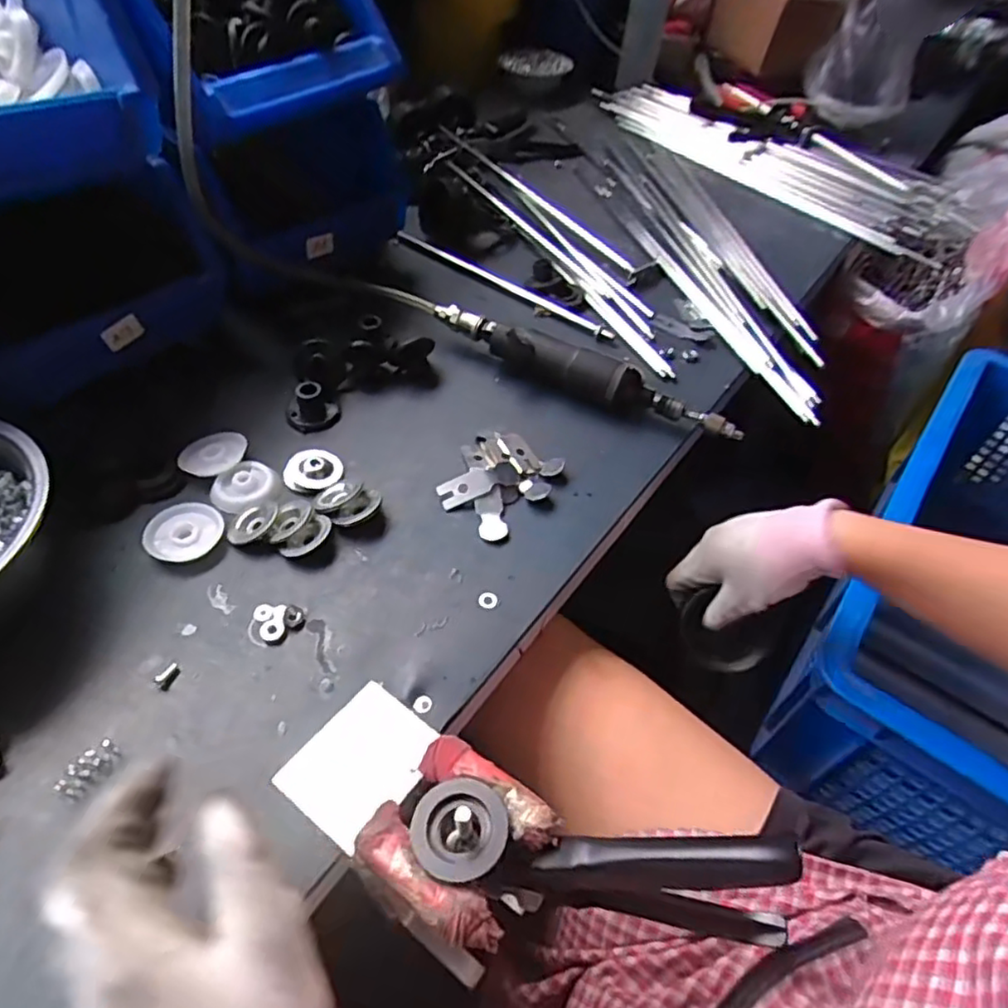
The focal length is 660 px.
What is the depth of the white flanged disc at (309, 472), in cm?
50.2
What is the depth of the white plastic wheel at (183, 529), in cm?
45.8
